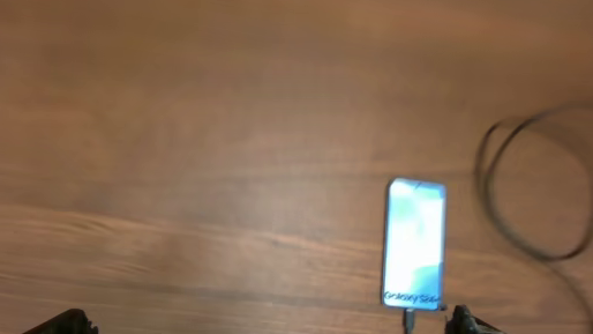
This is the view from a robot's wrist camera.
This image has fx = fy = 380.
Input: How wide is the phone, so I know how far to open the claw? Tell me briefly.
Output: The physical width of the phone comes out to 81 millimeters.
Input: The phone length? Tell me briefly.
Output: From one end to the other, the phone is roughly 162 millimeters.
Input: Give the depth of the phone relative to the camera. Tell me briefly.
Output: The camera sees the phone at a depth of 488 millimeters.
